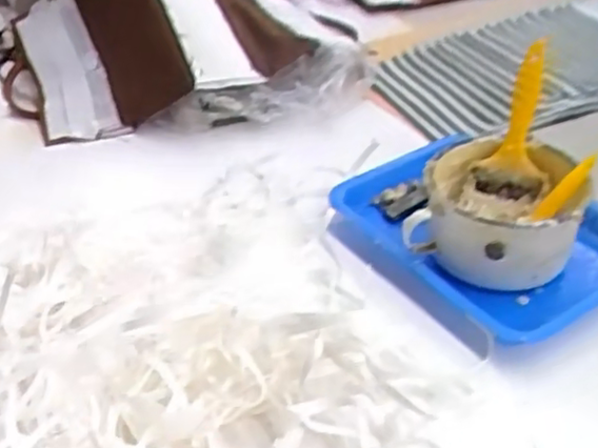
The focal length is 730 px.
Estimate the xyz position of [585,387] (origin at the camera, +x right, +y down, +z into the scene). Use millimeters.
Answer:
(242, 138, 626)

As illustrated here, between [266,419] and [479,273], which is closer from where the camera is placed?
[266,419]

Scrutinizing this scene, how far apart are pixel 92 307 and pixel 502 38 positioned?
2.413ft

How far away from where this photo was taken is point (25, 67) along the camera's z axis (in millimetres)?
1055

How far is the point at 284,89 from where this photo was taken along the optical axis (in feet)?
3.088

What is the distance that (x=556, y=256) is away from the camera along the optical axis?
65.4 centimetres

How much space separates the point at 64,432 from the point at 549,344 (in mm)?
407

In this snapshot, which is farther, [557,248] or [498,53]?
[498,53]

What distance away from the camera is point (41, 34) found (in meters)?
1.056

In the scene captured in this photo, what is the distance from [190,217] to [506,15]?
0.647 m

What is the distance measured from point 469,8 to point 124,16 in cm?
53.0

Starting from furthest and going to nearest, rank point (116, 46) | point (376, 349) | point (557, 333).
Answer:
point (116, 46)
point (557, 333)
point (376, 349)

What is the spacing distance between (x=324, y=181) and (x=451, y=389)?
13.64 inches

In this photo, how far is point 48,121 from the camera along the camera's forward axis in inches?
39.08

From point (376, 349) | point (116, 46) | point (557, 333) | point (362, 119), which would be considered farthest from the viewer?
point (116, 46)

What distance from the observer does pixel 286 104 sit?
3.069ft

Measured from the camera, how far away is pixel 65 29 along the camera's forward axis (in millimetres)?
1029

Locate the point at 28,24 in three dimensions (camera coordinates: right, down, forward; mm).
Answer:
(-397, -294, 1054)

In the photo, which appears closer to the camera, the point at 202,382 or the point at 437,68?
the point at 202,382

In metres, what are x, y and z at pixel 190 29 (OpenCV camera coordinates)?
(-0.147, -0.262, 0.976)

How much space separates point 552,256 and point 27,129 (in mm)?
708

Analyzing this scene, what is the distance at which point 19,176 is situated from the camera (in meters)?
0.959

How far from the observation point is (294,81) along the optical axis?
38.31 inches
